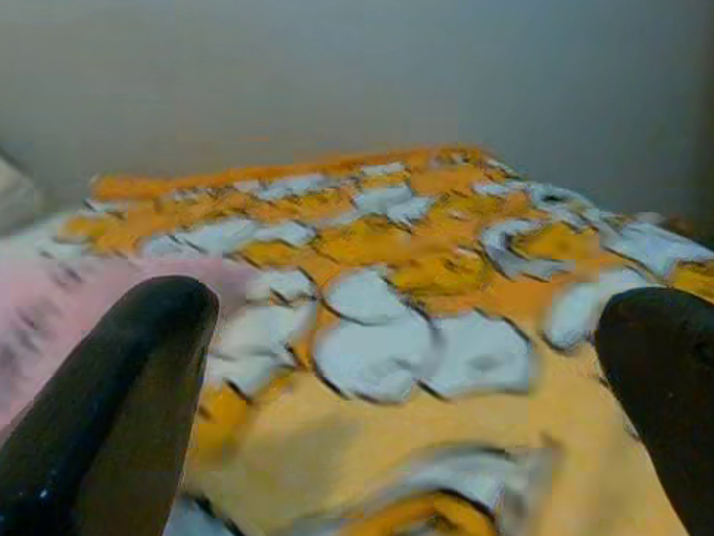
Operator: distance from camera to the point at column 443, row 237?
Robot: 767 mm
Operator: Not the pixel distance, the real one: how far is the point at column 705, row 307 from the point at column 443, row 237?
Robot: 686 mm
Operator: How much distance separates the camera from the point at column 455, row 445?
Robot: 383 mm
